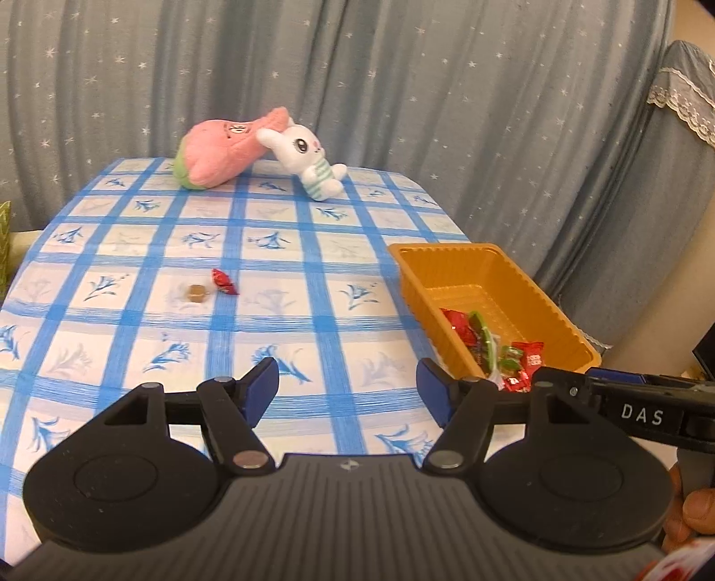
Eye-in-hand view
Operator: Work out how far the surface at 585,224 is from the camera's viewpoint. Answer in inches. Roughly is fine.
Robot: Roughly 45 in.
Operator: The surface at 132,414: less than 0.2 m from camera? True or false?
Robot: True.
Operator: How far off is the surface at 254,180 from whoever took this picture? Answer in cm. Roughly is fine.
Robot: Roughly 67 cm.
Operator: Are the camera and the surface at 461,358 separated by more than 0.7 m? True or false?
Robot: False.
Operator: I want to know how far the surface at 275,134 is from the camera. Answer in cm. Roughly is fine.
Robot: Roughly 54 cm.
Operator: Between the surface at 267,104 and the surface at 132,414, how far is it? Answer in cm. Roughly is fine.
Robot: Roughly 77 cm.
